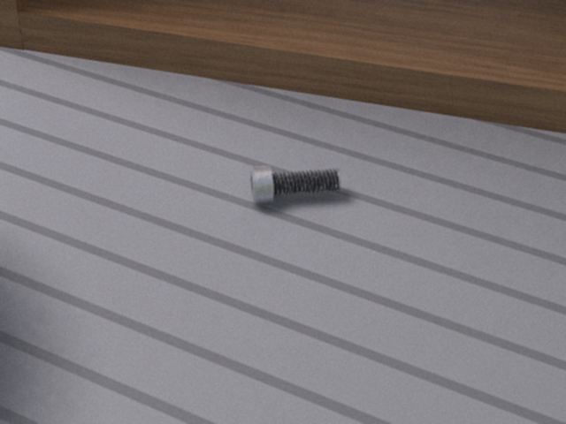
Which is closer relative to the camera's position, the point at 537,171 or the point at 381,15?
the point at 537,171

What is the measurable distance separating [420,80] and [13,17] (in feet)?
0.54

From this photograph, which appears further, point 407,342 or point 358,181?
point 358,181

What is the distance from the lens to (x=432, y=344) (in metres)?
0.29

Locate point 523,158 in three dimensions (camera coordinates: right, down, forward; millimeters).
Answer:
(84, -19, 367)

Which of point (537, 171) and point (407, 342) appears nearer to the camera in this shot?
point (407, 342)

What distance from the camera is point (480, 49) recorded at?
394mm

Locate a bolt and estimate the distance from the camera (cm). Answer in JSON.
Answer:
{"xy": [290, 182], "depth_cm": 34.1}

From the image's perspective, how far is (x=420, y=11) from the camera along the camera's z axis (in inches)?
16.50

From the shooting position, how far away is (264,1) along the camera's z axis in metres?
0.42

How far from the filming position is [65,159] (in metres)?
0.36

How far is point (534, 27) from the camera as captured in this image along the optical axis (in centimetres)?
40.8

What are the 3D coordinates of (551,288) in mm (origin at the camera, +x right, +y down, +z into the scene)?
(80, 23, 312)

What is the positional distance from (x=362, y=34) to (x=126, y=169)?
10.9cm

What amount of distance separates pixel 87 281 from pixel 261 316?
2.15 inches

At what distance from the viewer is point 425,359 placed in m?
0.29

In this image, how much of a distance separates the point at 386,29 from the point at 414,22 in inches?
0.50

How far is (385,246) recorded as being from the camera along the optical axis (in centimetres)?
32.8
